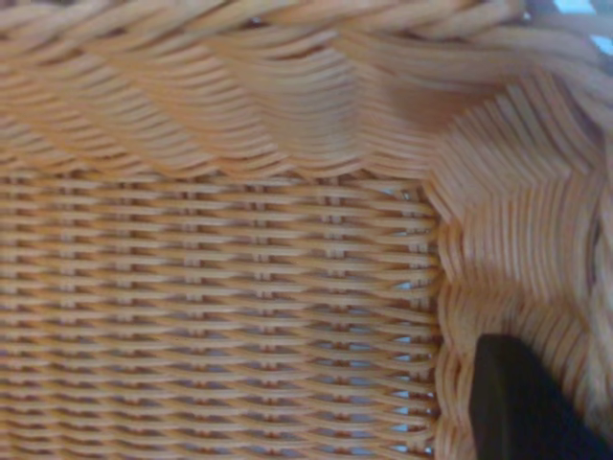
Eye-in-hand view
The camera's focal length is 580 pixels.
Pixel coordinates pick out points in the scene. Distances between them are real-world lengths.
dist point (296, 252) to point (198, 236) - 3 cm
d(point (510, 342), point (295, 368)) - 8 cm
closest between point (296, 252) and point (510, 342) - Point (510, 342)
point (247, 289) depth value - 18 cm
